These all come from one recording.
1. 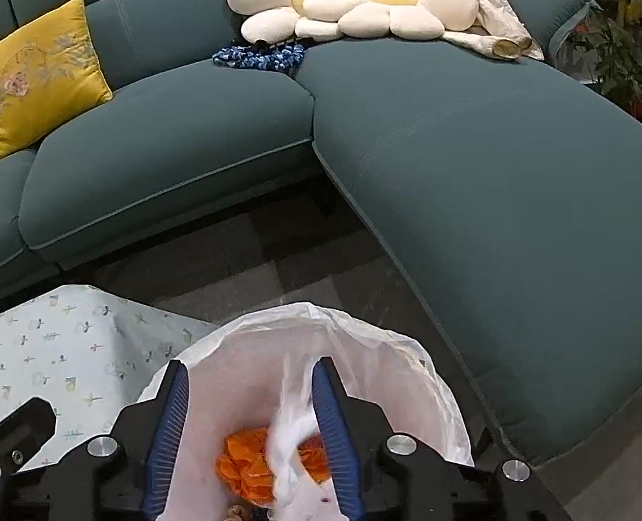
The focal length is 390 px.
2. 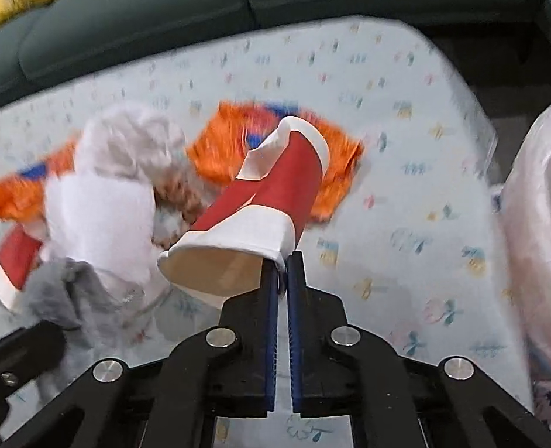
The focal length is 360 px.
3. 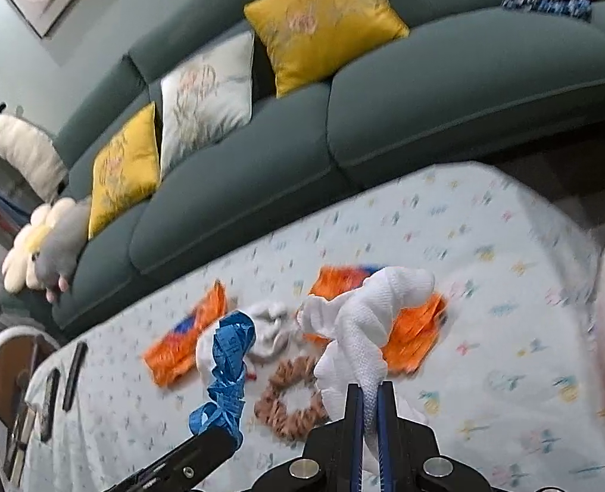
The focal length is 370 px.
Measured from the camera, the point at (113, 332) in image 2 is 0.147m away.
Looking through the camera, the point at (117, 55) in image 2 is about 0.758m away.
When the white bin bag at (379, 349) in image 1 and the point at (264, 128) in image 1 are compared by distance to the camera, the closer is the white bin bag at (379, 349) in image 1.
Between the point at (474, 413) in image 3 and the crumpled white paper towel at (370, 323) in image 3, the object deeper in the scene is the point at (474, 413) in image 3.
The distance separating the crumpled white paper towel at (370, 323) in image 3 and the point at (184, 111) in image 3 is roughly 1.173m.
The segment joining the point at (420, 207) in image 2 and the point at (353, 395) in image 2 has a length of 0.190m.
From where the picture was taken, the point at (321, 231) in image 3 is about 0.436m away.
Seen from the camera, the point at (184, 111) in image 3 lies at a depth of 1.123m.
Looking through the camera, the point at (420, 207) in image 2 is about 0.236m away.
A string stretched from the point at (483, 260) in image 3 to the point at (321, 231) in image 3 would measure 0.202m.
